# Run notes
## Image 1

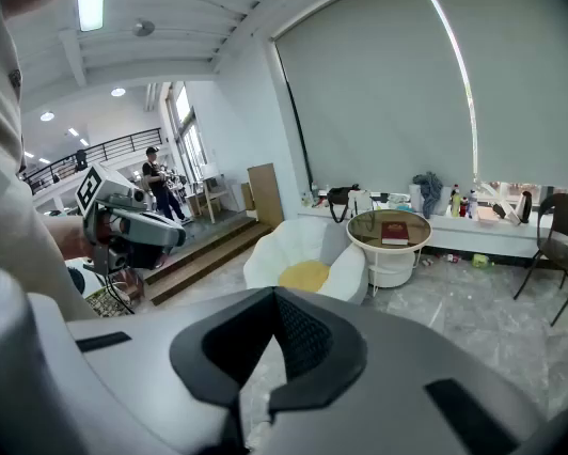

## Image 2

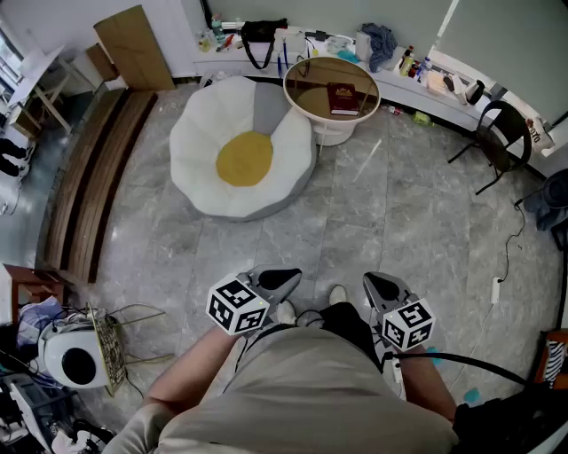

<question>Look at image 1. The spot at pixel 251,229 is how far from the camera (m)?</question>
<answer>Somewhere near 2.49 m.</answer>
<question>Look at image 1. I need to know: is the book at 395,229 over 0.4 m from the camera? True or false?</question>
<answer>True</answer>
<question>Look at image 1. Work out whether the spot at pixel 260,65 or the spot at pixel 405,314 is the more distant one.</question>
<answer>Farther: the spot at pixel 260,65</answer>
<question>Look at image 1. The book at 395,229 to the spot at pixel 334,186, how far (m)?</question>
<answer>Looks like 1.09 m.</answer>
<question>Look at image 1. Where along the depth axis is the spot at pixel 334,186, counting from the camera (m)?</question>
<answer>Its depth is about 1.87 m.</answer>
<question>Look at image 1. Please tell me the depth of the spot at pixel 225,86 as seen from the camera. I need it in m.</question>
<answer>1.92 m from the camera.</answer>
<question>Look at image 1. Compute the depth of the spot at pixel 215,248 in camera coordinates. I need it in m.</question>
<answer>Close to 2.13 m.</answer>
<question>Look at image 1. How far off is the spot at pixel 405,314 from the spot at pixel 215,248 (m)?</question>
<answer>I'd say 2.16 m.</answer>
